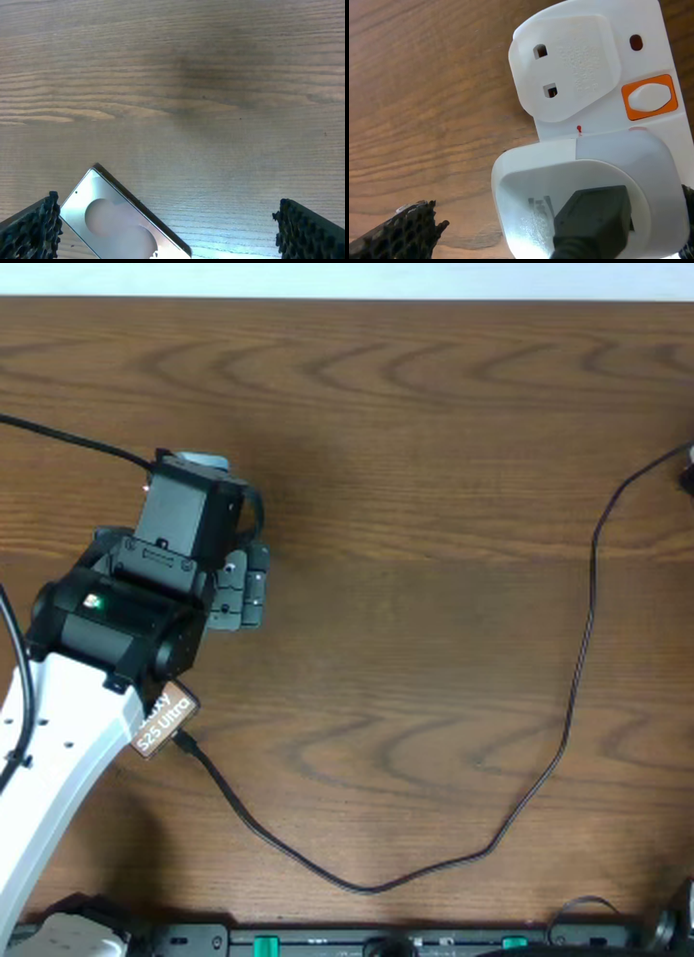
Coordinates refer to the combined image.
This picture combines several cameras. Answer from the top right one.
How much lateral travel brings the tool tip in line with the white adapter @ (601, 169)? 2 centimetres to the right
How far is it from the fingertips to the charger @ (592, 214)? 5 centimetres
